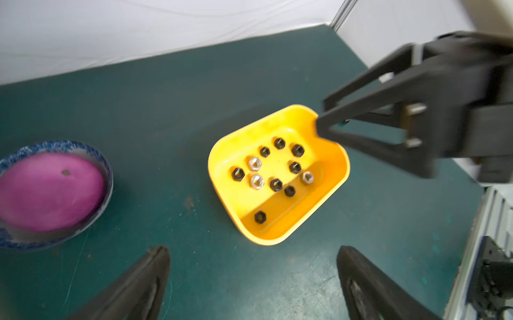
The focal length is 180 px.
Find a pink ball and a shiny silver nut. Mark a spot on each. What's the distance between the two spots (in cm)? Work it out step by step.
Pink ball: pixel (52, 187), depth ≈ 18.0 cm
Shiny silver nut: pixel (257, 180), depth ≈ 33.1 cm
Gap in the image plane ≈ 20.9 cm
Depth gap = 33.1 - 18.0 = 15.1 cm
Straight-line distance = √(gap in the image plane² + depth gap²) = √(20.9² + 15.1²) = 25.8 cm
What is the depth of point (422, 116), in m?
0.101
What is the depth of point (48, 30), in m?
0.264
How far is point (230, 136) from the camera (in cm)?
28.2
